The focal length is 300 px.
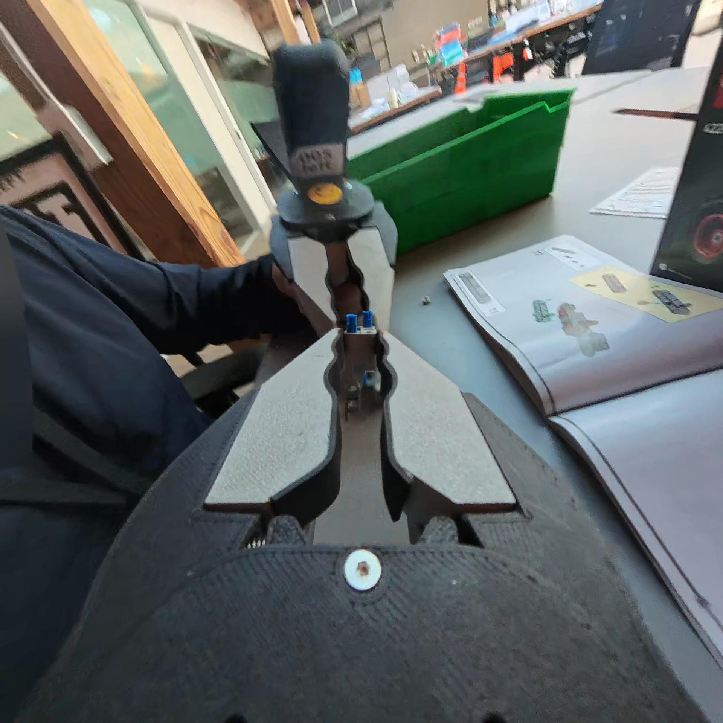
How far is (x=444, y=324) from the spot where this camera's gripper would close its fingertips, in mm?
147

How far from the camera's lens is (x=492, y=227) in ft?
1.240

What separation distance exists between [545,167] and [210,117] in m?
5.057

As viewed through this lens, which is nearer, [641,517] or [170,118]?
[641,517]

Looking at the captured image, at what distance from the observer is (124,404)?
0.897 feet

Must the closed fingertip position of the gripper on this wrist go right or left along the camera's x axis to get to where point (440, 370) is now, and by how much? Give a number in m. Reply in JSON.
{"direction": "right", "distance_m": 0.063}

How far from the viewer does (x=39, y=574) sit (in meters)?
0.192

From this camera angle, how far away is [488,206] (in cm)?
38.3

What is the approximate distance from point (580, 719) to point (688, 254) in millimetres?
273

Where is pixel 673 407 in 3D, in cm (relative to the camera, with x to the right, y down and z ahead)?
(15.4, 2.3, 15.0)

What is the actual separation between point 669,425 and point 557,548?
5.49 inches

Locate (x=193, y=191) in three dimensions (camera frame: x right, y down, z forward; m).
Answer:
(-0.497, -0.502, 0.897)

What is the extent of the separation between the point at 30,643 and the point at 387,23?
7.414 meters

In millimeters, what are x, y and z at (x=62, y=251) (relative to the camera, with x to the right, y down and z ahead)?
(-291, -107, 296)

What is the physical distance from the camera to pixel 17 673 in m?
0.169

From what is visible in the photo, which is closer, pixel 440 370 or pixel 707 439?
pixel 707 439

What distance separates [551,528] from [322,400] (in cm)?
6.2

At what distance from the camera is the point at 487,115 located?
0.477 metres

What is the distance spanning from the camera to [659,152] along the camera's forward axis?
1.209 feet

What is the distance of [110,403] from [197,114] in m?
4.784

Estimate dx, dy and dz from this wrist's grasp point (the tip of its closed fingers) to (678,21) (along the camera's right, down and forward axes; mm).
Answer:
(979, -1035, 783)

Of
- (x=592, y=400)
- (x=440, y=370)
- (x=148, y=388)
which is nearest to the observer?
(x=592, y=400)

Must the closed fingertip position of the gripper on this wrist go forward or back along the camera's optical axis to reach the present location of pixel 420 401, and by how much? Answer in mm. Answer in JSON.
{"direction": "back", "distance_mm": 61}

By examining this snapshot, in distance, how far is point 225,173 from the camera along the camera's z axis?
4.062 meters

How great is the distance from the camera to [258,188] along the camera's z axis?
187.46 inches

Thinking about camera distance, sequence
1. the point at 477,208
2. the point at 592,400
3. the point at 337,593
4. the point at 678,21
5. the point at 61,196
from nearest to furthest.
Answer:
1. the point at 337,593
2. the point at 592,400
3. the point at 477,208
4. the point at 61,196
5. the point at 678,21

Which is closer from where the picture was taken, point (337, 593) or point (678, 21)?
point (337, 593)
